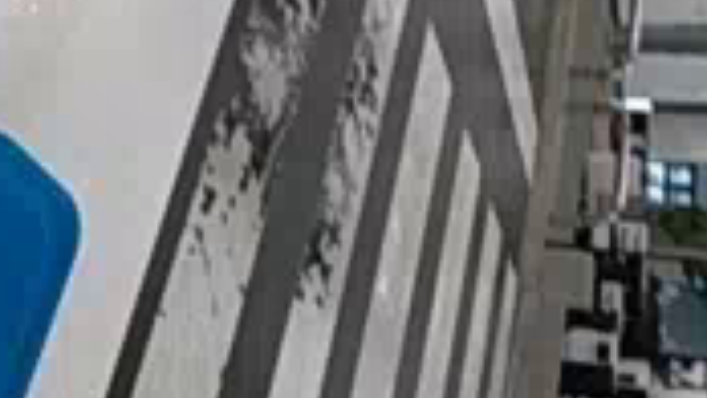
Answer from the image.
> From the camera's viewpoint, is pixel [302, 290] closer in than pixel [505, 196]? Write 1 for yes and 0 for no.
1
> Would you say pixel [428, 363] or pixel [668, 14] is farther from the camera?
pixel [668, 14]
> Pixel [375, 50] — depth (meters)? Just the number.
3.37
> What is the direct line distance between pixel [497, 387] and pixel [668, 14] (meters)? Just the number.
5.40
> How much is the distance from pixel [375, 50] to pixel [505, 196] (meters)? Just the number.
3.07
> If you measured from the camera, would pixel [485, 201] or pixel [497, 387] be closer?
pixel [485, 201]
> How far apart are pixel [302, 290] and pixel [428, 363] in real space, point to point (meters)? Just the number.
1.75
